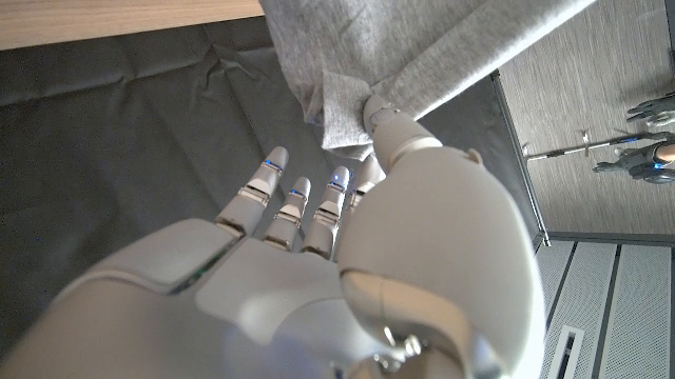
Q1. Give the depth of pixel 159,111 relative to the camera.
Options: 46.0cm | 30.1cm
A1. 30.1cm

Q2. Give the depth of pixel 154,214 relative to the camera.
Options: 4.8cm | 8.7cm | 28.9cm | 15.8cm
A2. 28.9cm

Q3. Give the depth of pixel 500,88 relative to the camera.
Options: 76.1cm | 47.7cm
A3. 76.1cm

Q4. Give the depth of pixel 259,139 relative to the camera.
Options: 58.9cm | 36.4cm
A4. 36.4cm

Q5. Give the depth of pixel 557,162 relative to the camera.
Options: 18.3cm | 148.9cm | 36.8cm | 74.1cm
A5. 148.9cm

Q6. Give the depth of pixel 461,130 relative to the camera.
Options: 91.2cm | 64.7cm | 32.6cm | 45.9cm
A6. 64.7cm

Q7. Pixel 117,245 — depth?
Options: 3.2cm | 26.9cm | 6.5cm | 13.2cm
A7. 26.9cm

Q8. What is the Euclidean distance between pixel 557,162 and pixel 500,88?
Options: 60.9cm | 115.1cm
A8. 115.1cm

